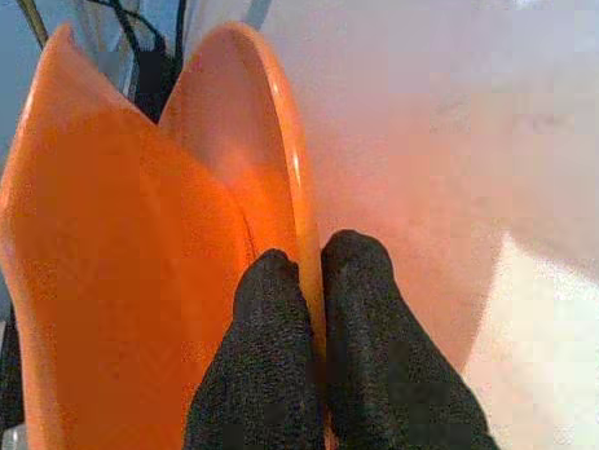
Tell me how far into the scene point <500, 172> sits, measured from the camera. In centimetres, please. About 11.4cm.
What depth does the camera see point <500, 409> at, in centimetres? About 10.8cm.
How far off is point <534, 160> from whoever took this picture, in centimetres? About 10.7cm.
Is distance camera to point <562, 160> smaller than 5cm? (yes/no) No.
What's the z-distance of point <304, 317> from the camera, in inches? About 2.9in.
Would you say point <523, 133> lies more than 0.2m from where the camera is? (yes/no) No.
